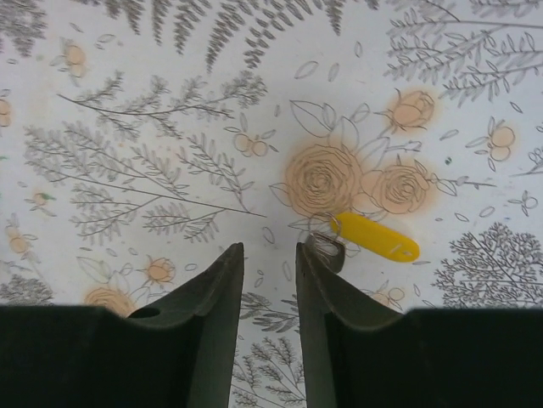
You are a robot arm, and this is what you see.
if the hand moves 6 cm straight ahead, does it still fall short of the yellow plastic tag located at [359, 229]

no

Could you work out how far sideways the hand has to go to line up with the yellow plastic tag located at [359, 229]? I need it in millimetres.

right 49

